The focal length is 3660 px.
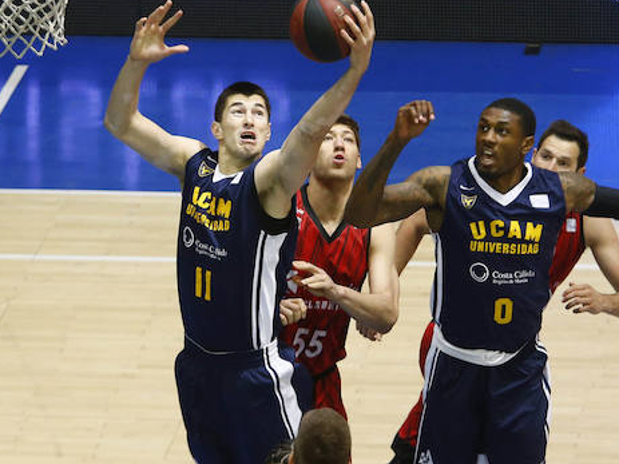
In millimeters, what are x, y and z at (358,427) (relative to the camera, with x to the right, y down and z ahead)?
(259, 1022, 19151)

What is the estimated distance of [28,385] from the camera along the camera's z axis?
20227 millimetres

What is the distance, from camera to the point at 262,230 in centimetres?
1402

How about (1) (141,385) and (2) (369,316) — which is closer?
(2) (369,316)

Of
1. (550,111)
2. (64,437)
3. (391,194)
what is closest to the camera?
(391,194)

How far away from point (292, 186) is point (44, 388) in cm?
675

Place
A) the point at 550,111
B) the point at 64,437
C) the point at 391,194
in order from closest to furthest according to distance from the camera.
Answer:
the point at 391,194, the point at 64,437, the point at 550,111

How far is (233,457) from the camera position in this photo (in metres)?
14.3

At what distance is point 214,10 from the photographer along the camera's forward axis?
3261 cm

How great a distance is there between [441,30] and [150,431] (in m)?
13.8

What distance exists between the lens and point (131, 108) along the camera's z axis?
14.4 meters

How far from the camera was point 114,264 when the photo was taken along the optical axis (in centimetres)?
2349

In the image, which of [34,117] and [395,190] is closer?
[395,190]

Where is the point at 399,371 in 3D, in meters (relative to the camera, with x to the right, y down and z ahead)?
(0.50, 0.78, 20.53)

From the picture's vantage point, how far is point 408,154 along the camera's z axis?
2725 cm

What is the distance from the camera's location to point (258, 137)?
1434 centimetres

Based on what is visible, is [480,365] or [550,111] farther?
[550,111]

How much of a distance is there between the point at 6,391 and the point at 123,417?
87cm

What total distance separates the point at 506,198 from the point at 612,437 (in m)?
4.95

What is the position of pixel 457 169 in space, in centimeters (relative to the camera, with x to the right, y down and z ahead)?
(59, -25, 1455)

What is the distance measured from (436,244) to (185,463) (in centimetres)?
442

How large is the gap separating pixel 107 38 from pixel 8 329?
11511mm

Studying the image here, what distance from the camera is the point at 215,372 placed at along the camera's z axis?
46.5 ft
